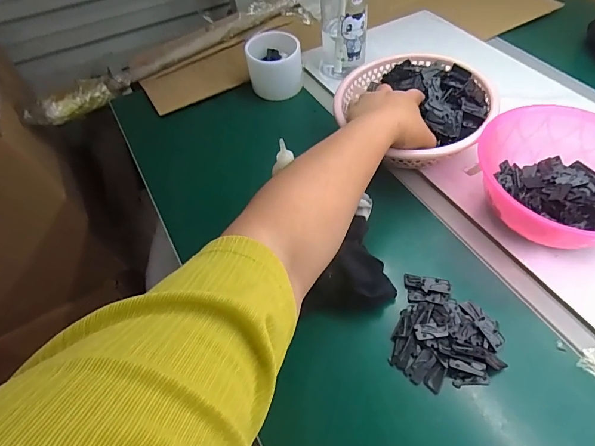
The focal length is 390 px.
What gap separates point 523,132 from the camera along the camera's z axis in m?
0.47

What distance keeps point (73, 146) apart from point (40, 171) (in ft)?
0.78

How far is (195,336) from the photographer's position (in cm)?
19.9

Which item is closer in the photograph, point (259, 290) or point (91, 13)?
point (259, 290)

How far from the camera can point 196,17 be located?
82.0 cm

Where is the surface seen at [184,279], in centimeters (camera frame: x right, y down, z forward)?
(-6.7, 3.4, 24.0)

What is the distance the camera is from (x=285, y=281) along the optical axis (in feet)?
0.90

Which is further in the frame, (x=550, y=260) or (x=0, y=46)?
(x=0, y=46)

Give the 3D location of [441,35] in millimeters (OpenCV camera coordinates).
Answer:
(272, -352, 704)

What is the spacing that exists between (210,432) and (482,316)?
309 mm

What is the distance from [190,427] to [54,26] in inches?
34.22

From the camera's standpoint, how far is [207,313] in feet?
0.71

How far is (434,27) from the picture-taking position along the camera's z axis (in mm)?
725

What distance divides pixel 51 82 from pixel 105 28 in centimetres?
16.3

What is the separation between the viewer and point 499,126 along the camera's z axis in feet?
1.48

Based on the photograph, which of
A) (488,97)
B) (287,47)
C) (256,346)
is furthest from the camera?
(287,47)

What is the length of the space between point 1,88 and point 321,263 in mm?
623

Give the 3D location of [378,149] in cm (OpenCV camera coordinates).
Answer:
(8.2, -7.4, 38.0)

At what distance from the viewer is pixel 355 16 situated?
1.871 feet

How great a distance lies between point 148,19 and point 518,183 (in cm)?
83.9

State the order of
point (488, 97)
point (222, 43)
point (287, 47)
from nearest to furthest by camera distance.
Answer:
point (488, 97), point (287, 47), point (222, 43)

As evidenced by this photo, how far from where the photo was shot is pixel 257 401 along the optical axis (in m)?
0.22

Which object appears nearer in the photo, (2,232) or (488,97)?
(488,97)
